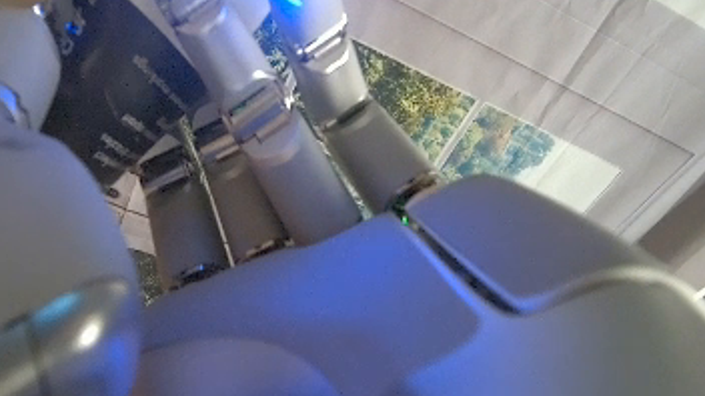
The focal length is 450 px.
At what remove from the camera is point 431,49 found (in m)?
0.47

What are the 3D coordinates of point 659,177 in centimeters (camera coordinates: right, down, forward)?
(34.2, -2.8, 61.0)

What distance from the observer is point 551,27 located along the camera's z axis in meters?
0.49

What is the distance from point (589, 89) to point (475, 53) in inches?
5.24

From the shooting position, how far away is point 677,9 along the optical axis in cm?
50.4

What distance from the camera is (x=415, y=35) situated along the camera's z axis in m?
0.46

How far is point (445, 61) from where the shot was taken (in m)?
0.48

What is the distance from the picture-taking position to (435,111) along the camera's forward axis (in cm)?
51.3

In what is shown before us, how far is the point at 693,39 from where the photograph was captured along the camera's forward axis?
524 millimetres

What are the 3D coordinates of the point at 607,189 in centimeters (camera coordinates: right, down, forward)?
(28.7, -1.5, 60.7)

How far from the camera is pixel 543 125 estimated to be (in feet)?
1.79

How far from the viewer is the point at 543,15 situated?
0.48 metres

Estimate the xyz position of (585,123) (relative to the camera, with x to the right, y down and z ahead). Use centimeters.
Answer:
(24.5, -8.0, 55.4)

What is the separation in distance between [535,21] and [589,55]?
72 millimetres
